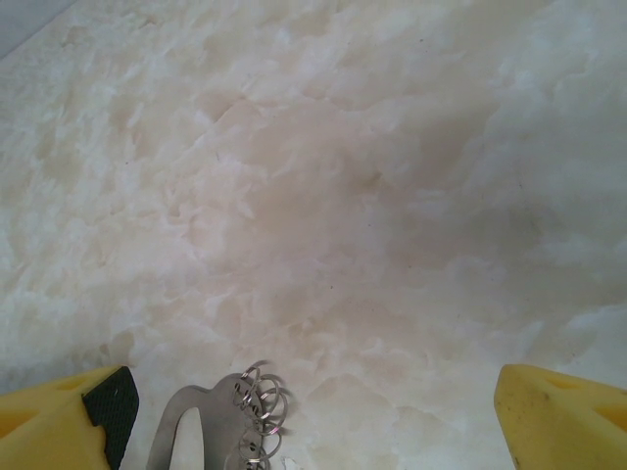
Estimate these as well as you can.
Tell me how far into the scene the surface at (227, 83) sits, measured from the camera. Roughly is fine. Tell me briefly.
12 inches.

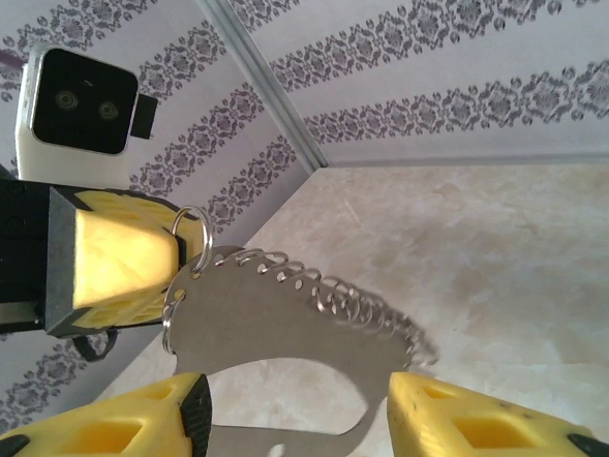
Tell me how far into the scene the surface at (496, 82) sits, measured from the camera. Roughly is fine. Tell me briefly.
21 inches.

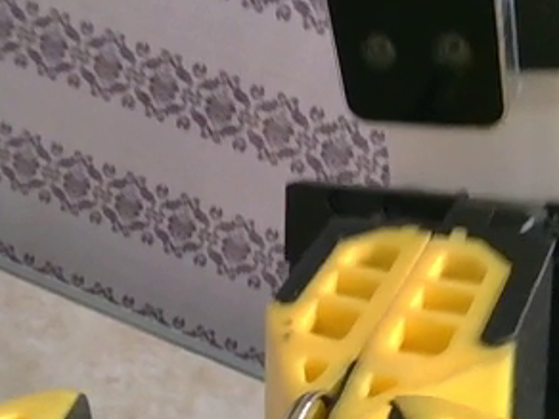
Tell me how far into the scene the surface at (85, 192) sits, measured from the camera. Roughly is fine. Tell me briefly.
31 inches.

